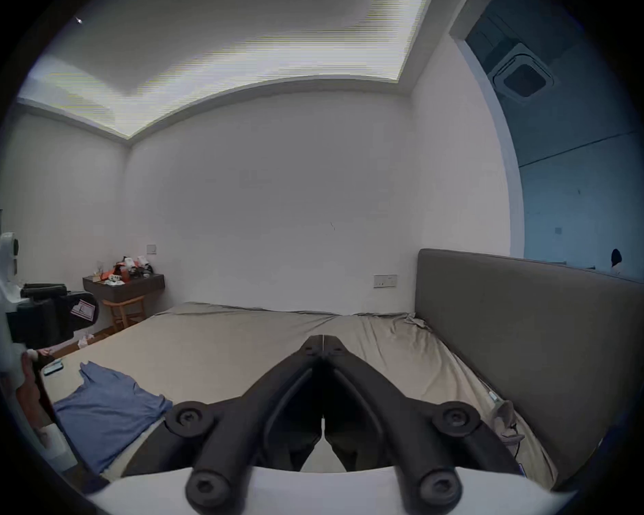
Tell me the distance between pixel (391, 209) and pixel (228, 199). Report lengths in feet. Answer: My estimate is 4.2 feet.
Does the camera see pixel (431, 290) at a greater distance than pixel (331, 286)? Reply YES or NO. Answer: NO
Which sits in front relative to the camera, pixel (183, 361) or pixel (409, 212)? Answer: pixel (183, 361)
